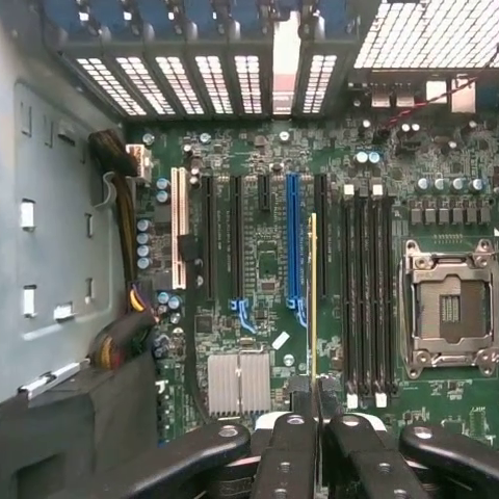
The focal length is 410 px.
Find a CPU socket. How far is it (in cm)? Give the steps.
Position in the image: (450, 290)
Opposite edges: (449, 252), (452, 366)
Apparent size = √((452 − 449)² + (366 − 252)²) = 114 px
Physical size ≈ 8.3 cm
Distance = focal length × physical size / apparent size = 410 × 8.3 / 114 = 29.9 cm
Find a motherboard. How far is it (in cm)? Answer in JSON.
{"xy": [435, 311], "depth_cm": 30.0}
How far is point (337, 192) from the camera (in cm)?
30.2
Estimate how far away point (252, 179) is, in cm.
30.2
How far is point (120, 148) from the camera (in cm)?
23.5
